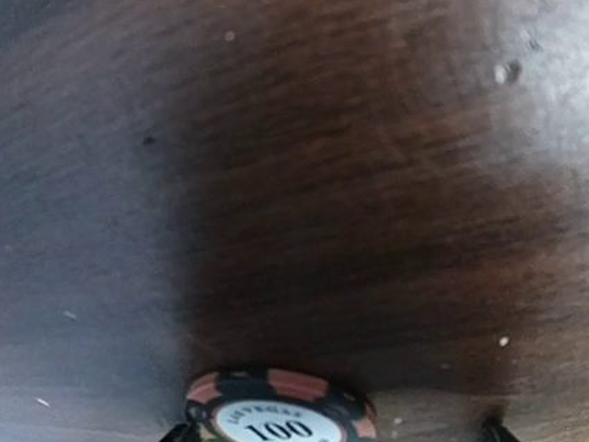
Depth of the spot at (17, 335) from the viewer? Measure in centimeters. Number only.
9.1
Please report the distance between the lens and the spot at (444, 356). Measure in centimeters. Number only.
7.3
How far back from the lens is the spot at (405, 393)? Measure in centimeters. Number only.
8.2
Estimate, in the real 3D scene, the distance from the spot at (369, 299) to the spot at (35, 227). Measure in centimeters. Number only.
5.3
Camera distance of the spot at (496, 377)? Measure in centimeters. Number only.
7.6
